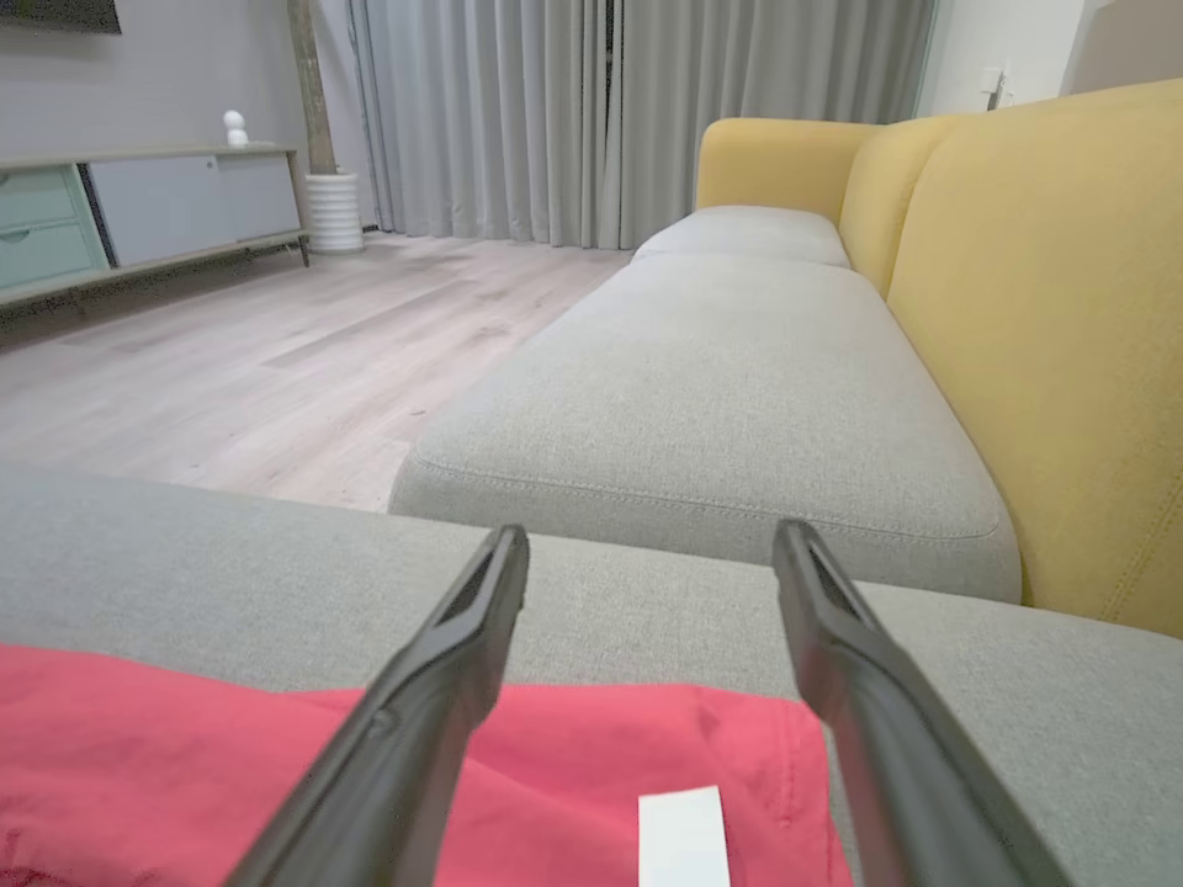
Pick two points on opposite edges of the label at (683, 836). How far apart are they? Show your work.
Real span ≈ 2.5 cm
Endpoints: (640, 836), (725, 836)
Span in pixels = 725 - 640 = 85 px
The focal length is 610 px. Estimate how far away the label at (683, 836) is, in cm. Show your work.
Distance = focal length · real span / span in pixels = 610 · 2.5 / 85 = 17.9 cm
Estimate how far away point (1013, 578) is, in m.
0.482
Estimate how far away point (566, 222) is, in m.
3.450
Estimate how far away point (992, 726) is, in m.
0.259
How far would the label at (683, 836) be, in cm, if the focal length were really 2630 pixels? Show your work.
Distance = focal length · real span / span in pixels = 2630 · 2.5 / 85 = 77.4 cm
